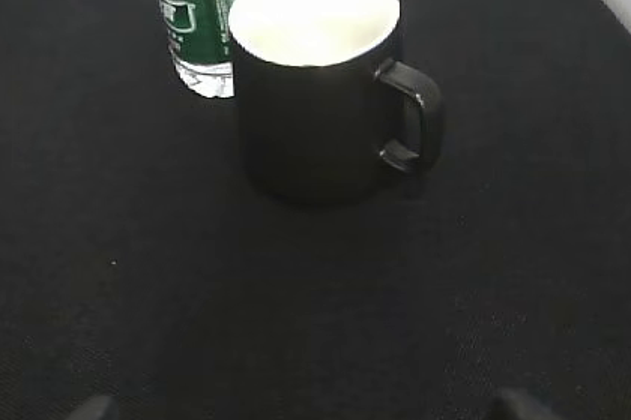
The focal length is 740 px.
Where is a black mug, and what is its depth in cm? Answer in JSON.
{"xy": [319, 89], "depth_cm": 26.7}
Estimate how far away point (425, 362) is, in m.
0.263
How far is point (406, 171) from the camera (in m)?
0.295
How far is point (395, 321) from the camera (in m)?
0.276
